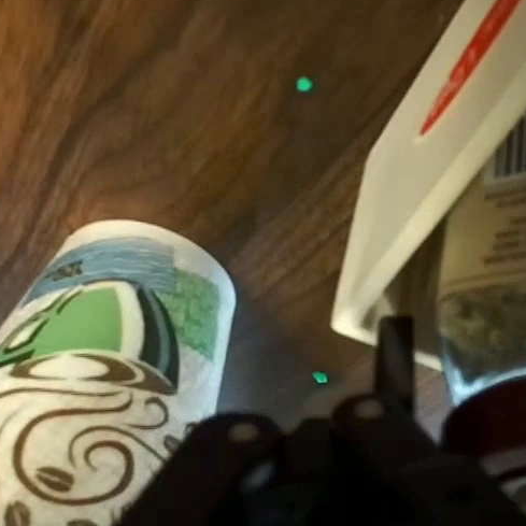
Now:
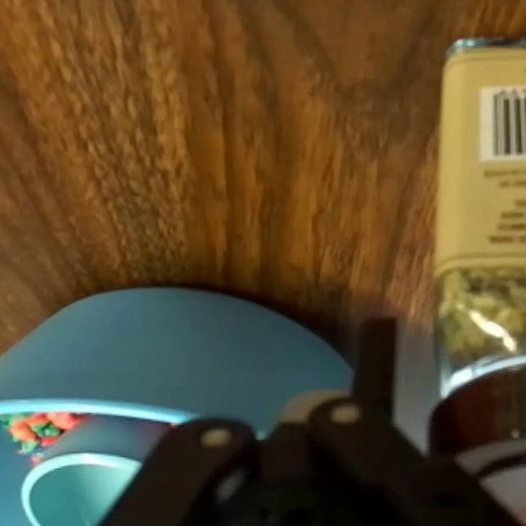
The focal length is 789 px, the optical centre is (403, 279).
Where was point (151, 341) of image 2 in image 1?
out of view
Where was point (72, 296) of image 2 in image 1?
out of view
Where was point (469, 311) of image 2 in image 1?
moved
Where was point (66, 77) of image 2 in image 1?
out of view
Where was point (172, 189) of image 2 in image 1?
out of view
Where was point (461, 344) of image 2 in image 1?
moved
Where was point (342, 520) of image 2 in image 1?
on the gripper
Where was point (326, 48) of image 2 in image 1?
out of view
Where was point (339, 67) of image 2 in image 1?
out of view
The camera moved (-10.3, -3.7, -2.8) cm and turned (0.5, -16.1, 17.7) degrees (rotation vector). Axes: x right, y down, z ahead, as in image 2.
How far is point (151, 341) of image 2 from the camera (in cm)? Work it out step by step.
In image 1: out of view, so can't triangulate
Estimated depth ~ 23.0 cm
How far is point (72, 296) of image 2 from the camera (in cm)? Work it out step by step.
In image 1: out of view, so can't triangulate
Estimated depth ~ 27.8 cm
